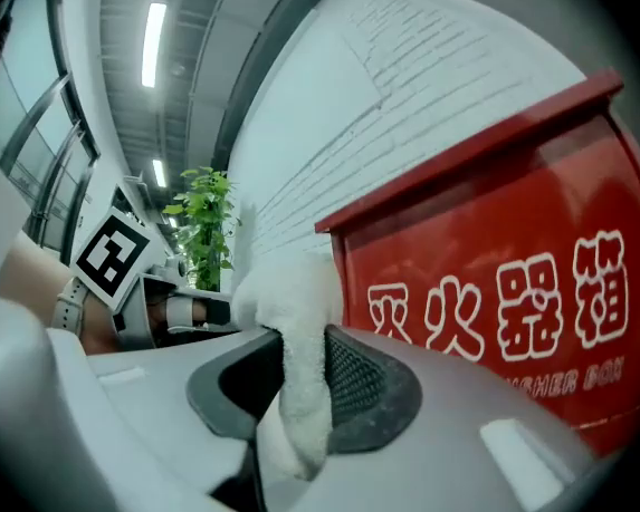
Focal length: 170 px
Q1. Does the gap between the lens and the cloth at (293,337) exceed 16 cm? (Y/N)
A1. N.

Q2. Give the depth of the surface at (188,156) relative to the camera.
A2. Approx. 242.0 cm.

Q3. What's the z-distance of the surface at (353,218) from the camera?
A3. Approx. 19.0 cm.

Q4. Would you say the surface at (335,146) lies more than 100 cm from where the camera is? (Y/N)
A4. N.

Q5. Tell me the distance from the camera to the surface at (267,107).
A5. Approx. 123.5 cm.

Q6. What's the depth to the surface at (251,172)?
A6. Approx. 137.9 cm.

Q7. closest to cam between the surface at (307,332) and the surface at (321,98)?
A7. The surface at (307,332).

